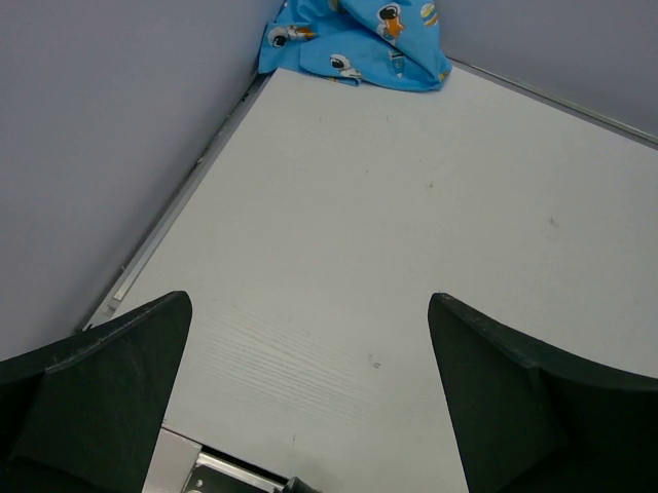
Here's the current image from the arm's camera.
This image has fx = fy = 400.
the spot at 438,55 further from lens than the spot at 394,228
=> Yes
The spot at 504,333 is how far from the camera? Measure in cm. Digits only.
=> 9.9
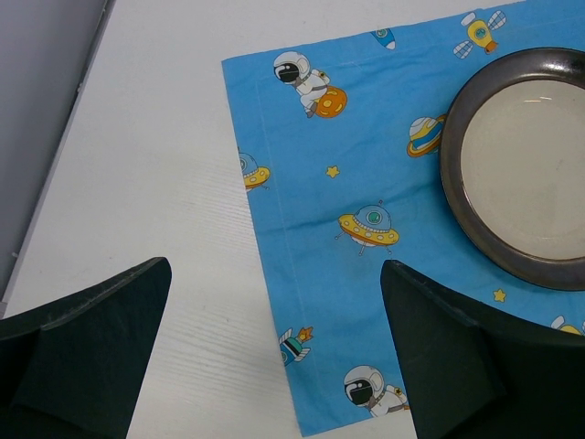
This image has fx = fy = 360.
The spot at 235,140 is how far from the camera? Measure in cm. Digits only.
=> 34.5
